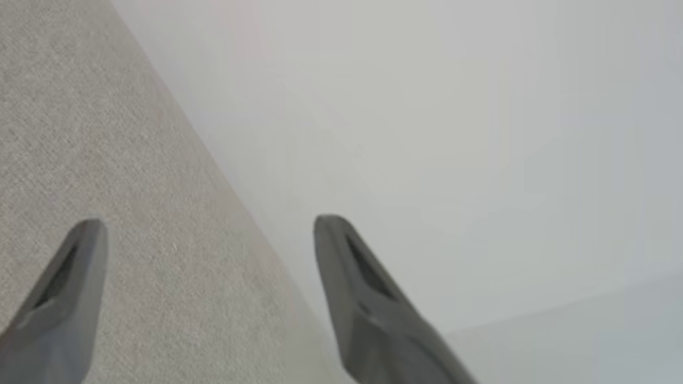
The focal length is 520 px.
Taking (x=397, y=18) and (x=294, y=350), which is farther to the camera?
(x=397, y=18)

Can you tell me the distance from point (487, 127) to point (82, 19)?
52.7 cm

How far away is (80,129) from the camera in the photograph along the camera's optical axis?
0.23 m

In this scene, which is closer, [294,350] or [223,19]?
[294,350]

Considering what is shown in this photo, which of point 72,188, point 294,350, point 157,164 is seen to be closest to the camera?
point 72,188

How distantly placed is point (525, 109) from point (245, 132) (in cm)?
33.5

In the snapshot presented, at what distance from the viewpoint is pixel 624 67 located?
65.2 cm

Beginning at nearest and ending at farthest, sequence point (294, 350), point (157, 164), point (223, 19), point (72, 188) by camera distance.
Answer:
point (72, 188) < point (157, 164) < point (294, 350) < point (223, 19)

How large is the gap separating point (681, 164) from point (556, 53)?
237 millimetres

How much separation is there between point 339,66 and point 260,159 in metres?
0.17

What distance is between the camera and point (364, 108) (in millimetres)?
646

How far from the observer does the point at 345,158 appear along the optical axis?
69.5 centimetres

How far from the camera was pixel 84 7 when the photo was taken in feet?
0.89

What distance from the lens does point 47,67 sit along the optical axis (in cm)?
22.3

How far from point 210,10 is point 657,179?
0.59 meters

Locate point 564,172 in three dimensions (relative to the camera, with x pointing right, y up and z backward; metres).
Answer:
(0.275, 0.027, -0.735)

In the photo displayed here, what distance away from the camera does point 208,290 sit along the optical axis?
0.29 metres

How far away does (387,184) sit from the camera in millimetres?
728

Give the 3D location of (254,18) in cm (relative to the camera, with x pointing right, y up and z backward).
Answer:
(-9.2, 18.7, -54.5)

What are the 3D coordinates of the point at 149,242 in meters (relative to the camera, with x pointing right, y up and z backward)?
(-0.097, -0.027, -0.253)

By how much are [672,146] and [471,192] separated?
23.5 centimetres

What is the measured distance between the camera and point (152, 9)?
1.698ft

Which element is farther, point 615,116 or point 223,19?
point 615,116
